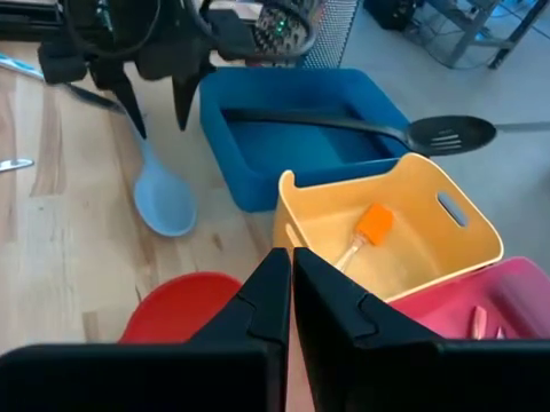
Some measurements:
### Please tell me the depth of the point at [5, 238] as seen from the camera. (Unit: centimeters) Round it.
31

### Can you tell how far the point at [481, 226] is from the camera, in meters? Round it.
0.38

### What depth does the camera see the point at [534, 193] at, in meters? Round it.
2.19

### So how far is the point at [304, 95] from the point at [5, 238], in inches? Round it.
16

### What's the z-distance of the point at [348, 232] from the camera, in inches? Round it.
17

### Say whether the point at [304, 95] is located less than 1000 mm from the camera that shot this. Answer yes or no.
yes

